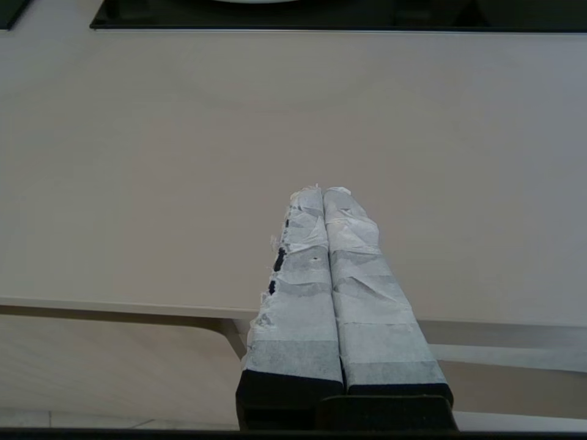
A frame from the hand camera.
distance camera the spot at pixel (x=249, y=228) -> 27.4 centimetres
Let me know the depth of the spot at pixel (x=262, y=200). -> 28.9 centimetres
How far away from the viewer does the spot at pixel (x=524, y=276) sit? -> 25.0 centimetres
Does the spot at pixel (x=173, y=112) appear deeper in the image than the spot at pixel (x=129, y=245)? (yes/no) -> yes
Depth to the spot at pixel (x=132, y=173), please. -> 30.5 centimetres
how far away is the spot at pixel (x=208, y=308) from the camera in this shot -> 23.7 centimetres
